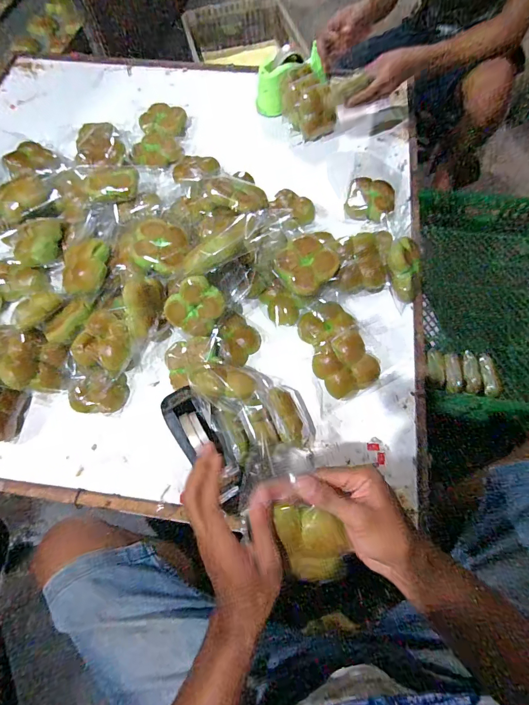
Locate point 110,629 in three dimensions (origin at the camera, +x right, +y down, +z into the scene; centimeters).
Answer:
(-19.0, 34.3, 44.8)

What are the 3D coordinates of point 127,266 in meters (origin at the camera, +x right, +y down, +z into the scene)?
(-0.270, -0.169, 0.715)

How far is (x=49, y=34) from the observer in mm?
1474

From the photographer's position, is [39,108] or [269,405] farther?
[39,108]

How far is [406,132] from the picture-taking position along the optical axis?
922 mm

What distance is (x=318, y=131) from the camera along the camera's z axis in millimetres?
925

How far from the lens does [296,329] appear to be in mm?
708

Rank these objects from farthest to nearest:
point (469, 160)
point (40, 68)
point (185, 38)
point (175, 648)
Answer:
point (185, 38)
point (40, 68)
point (469, 160)
point (175, 648)

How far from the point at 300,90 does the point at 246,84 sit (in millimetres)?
277

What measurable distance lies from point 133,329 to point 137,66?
36.44 inches

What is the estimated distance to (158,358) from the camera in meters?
0.710

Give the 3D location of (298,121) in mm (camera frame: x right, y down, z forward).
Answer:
(86, -583, 914)

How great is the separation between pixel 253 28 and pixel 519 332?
159.4cm

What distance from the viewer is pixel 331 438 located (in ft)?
2.093

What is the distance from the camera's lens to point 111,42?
4.229 ft

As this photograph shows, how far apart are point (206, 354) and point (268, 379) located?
129mm

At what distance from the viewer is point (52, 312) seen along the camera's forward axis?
69.1 centimetres

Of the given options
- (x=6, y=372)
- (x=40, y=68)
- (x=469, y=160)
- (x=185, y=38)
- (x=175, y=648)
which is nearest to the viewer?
(x=175, y=648)

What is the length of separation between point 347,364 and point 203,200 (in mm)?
468

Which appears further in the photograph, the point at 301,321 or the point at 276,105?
the point at 276,105

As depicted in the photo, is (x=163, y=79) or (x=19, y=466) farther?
(x=163, y=79)

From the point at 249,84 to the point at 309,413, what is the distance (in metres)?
0.999

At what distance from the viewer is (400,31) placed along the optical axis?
105.3cm
